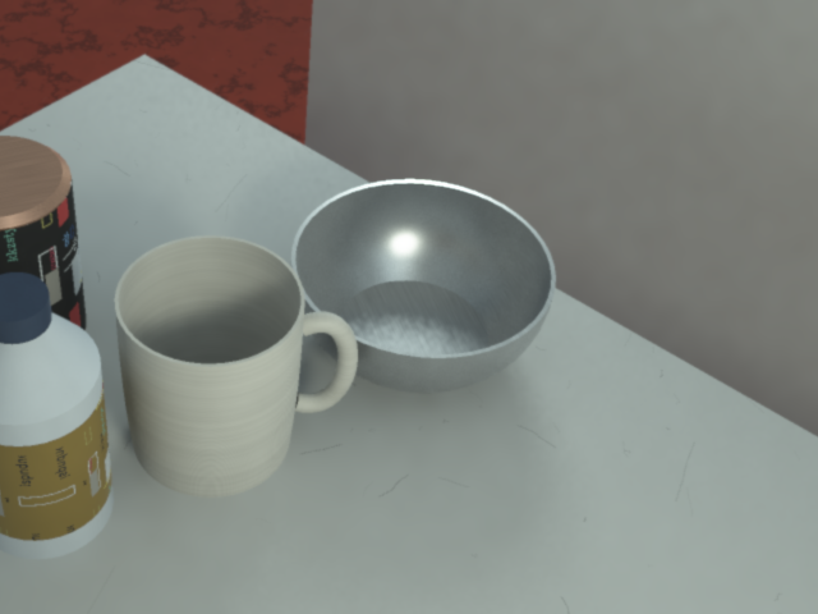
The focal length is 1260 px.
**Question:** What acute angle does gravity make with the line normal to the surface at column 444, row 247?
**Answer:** 55 deg

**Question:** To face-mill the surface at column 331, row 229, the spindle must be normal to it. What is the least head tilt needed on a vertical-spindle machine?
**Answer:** 76 deg

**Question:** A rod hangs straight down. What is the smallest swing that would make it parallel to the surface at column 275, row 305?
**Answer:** 1 deg

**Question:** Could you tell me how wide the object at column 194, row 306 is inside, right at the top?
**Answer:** 8.5 centimetres

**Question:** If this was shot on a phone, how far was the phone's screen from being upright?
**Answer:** 43 deg

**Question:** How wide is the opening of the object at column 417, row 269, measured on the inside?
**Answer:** 13.5 centimetres

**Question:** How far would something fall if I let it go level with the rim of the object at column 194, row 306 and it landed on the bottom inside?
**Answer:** 8.9 centimetres

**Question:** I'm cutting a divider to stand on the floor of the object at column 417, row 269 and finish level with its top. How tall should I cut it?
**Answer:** 5.2 centimetres

